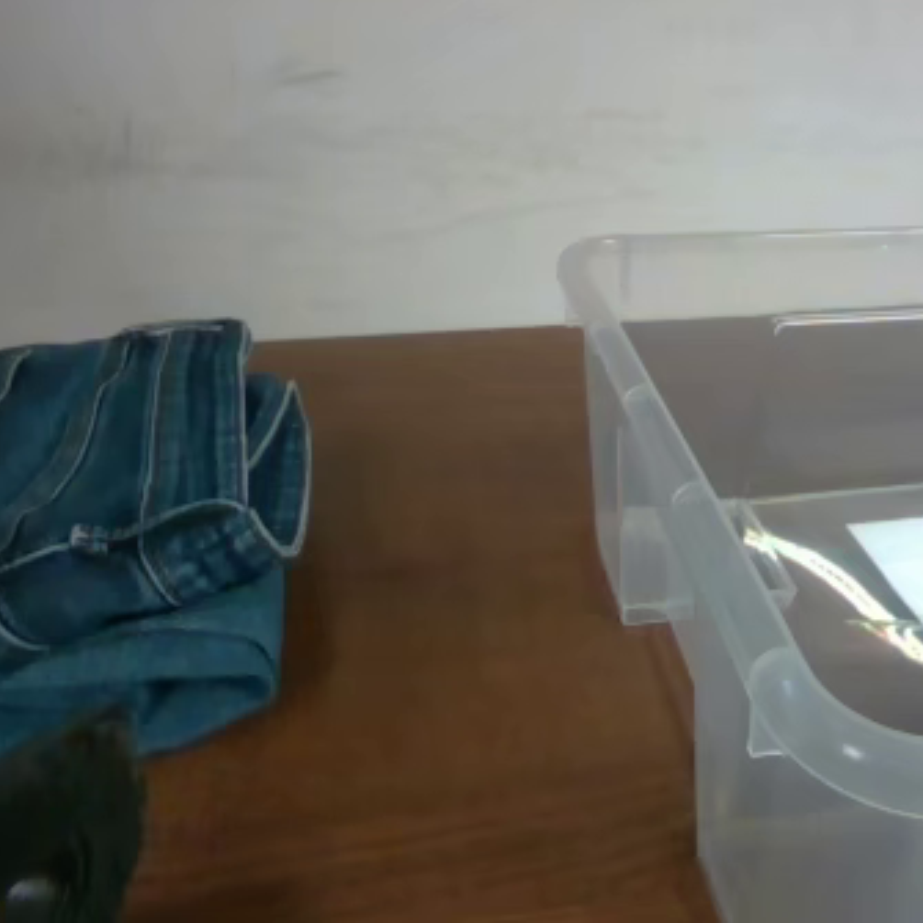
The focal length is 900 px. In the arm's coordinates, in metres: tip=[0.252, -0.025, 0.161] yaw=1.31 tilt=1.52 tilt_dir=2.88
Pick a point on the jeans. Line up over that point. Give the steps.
Jeans: pixel (6, 568)
Where the gripper would land: below the picture
Error right in the picture ≈ -0.183 m
Error up in the picture ≈ 0.160 m
Picture right, in the arm's axes = (cos(yaw), sin(yaw)) = (cos(1.31), sin(1.31)) = (0.258, 0.966)
Picture up, in the arm's axes = (-sin(yaw), cos(yaw)) = (-0.966, 0.258)
Move = error right · picture right + error up · picture up = -0.183 · (0.258, 0.966) + 0.160 · (-0.966, 0.258) = (-0.202, -0.135) m
New position = tip + move = (0.252, -0.025) + (-0.202, -0.135) = (0.050, -0.160) m
Length of the move = √((-0.202)² + (-0.135)²) = 0.243 m
Lined up already (within 0.02 m)? 0.243 ≥ 0.02, so no
